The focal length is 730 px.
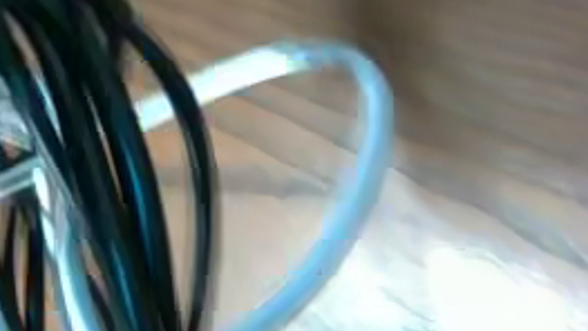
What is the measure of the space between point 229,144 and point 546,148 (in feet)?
0.292

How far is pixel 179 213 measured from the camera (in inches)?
9.35

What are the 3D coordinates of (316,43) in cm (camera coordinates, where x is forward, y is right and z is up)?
(21.0, 0.5, 3.4)

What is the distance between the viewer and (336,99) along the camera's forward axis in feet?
0.687

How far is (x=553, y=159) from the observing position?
184 mm

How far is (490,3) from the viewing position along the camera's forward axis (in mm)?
187

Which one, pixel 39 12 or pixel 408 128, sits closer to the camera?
pixel 39 12

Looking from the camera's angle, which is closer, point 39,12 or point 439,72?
point 39,12

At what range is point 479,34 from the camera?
0.189 meters

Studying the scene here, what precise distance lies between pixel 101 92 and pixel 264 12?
0.122 metres

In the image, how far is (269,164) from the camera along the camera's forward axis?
22.1 centimetres

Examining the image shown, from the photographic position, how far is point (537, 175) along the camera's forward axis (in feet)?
0.610

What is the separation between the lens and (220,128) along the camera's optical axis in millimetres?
229

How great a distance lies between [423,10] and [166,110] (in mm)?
83

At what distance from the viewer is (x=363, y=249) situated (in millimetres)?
209

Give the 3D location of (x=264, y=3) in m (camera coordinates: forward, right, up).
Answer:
(0.217, -0.010, 0.048)

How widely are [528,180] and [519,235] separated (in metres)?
0.014

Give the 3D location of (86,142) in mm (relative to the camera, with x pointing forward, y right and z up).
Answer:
(99, -29, 3)
